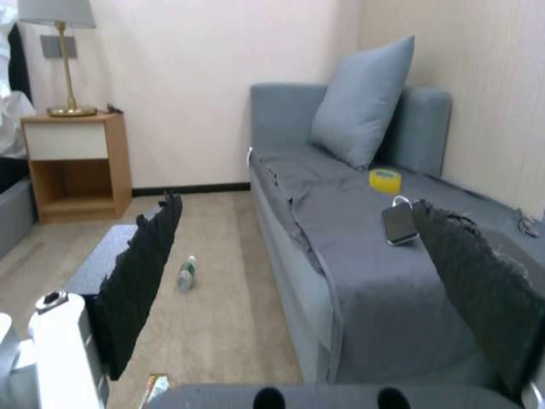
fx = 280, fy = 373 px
Need the farther of the spot at <101, 138> and the spot at <85, 104> from the camera.
Answer: spot at <85, 104>
Give me the range from the camera to the small bottle near <187, 272>. Report lengths in centimetres. Just the number.
Answer: 109.2
camera to the spot at <520, 34> distance pls
Report lengths in centimetres. Just the number.
Answer: 89.1
What's the camera depth reading for the spot at <432, 290>? Report lengths in centimetres. Just the number.
Answer: 59.3
Which sits further from the lens, the spot at <377, 115> or the spot at <191, 295>?
Answer: spot at <377, 115>
What is the distance between the camera and the spot at <17, 286>? Report lengths in centimetres. Just the number.
Answer: 108.5
